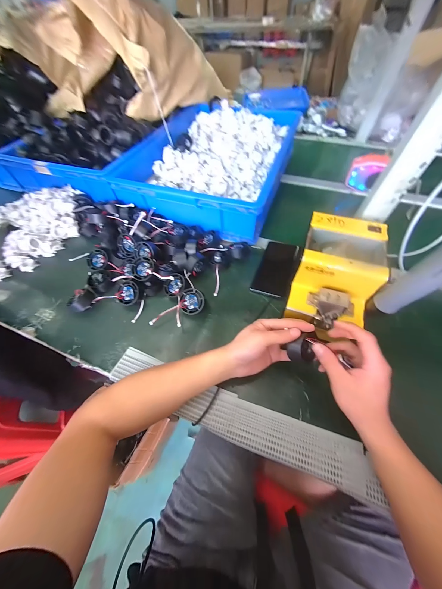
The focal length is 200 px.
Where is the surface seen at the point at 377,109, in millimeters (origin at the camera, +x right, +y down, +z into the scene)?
(578, -683, 753)

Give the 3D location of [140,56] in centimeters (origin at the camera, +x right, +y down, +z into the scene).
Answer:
(-21.2, -63.1, 54.2)

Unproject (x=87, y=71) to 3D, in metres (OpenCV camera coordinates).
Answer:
(-0.448, -0.750, 0.688)

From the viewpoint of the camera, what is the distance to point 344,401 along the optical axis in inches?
10.82

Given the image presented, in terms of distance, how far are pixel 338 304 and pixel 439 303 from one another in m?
0.262

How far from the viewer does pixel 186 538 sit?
0.362m

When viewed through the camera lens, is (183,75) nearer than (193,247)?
No

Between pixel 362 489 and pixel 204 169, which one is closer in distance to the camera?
pixel 362 489

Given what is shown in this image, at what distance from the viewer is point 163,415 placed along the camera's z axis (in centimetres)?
30.5

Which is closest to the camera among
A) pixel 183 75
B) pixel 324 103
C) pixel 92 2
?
pixel 92 2

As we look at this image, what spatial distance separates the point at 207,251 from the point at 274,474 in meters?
0.560

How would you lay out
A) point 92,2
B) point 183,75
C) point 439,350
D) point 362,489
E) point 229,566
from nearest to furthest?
point 362,489, point 229,566, point 439,350, point 92,2, point 183,75

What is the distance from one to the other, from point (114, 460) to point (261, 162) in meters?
1.196

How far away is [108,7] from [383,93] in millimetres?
880

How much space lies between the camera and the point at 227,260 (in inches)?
20.20

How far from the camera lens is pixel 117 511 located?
806 millimetres

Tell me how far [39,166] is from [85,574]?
4.397ft

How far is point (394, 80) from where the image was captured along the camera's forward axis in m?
0.687

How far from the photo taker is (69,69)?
0.764 m

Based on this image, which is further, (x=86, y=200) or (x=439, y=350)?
(x=86, y=200)

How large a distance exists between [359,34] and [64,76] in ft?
3.581

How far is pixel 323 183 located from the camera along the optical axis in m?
0.675

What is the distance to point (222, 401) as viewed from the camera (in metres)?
0.339
